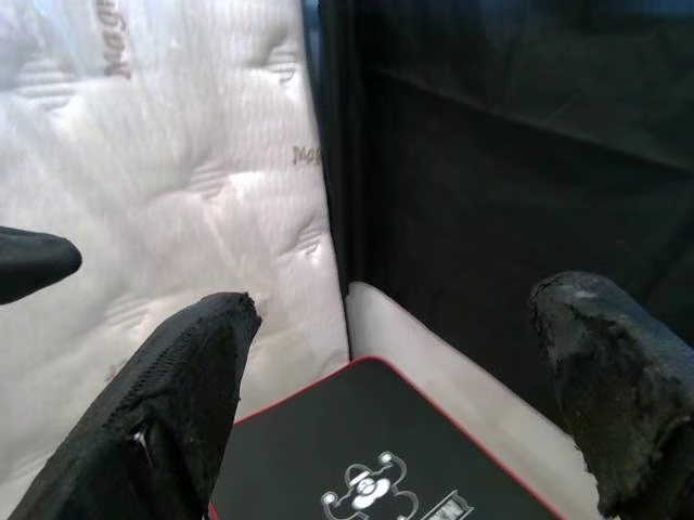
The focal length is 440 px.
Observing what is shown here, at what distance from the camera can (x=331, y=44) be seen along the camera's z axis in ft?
1.879

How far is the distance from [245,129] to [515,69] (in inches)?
13.19

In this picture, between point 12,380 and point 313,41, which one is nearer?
point 12,380

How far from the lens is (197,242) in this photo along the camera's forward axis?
22.40 inches

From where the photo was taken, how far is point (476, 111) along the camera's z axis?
51.8 cm

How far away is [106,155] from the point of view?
46.8 cm

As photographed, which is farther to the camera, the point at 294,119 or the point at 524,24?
the point at 294,119

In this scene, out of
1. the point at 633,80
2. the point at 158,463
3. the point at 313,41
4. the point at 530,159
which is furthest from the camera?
the point at 313,41

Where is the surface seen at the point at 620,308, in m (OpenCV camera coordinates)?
(0.048, 0.009, 0.077)

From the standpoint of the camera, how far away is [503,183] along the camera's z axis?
0.529 meters

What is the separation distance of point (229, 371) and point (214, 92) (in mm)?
517

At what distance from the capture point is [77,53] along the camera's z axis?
42.6cm

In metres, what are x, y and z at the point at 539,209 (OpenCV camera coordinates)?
(0.224, -0.054, 0.511)

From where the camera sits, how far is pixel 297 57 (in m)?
0.587

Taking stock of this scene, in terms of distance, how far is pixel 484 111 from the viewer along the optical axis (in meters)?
0.511

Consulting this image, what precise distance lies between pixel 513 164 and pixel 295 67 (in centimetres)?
31.2

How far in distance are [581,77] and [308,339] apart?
545mm

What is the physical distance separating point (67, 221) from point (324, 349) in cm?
46.6

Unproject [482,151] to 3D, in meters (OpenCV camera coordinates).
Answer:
(0.164, -0.127, 0.533)

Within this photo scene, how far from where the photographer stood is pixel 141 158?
19.45 inches

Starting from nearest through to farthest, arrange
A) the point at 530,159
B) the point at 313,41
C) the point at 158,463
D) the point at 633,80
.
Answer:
the point at 158,463, the point at 633,80, the point at 530,159, the point at 313,41

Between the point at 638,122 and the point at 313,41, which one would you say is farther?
the point at 313,41

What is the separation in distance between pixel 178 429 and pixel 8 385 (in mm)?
522
